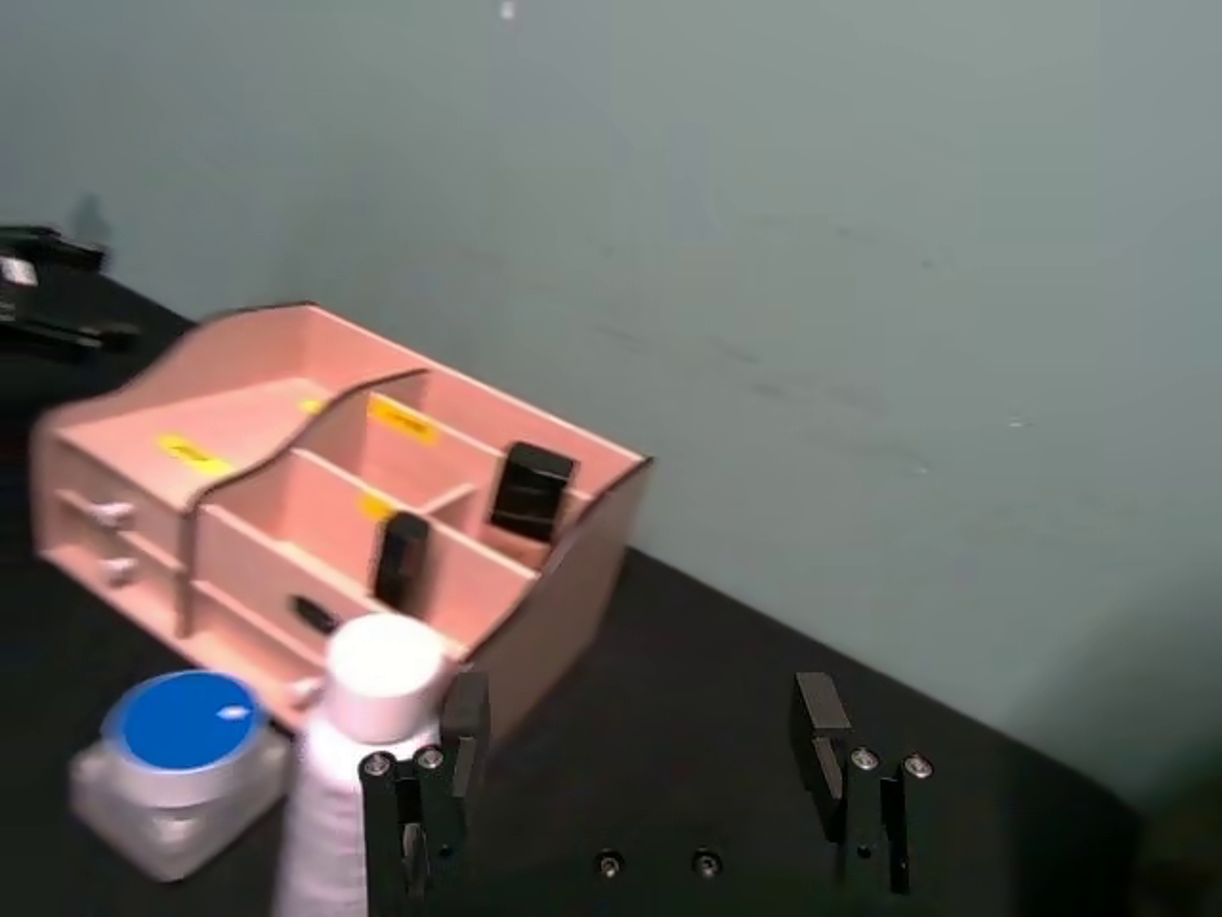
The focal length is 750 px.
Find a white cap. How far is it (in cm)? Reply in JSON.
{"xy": [384, 658], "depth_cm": 23.9}
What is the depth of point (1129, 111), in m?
0.423
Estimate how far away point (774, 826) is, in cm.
40.4
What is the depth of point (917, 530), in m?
0.539
